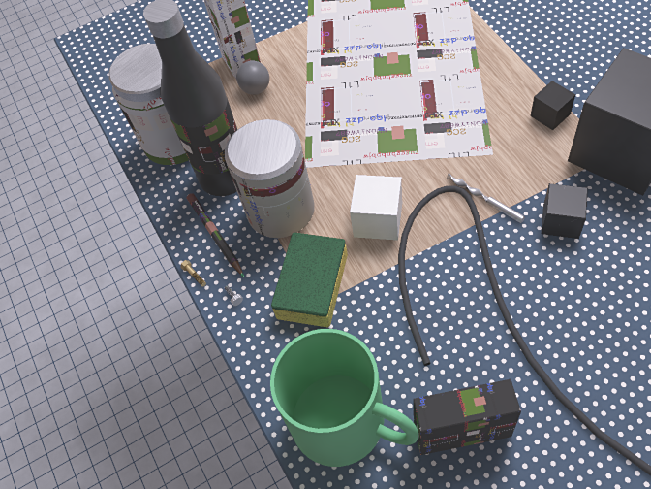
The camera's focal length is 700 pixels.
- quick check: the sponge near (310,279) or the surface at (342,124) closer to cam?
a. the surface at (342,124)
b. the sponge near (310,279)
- b.
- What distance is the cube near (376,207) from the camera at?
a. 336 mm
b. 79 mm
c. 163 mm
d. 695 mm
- d.
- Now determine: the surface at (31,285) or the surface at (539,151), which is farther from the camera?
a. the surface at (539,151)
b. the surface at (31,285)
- b.
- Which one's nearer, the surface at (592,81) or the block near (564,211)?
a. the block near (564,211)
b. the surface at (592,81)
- a.
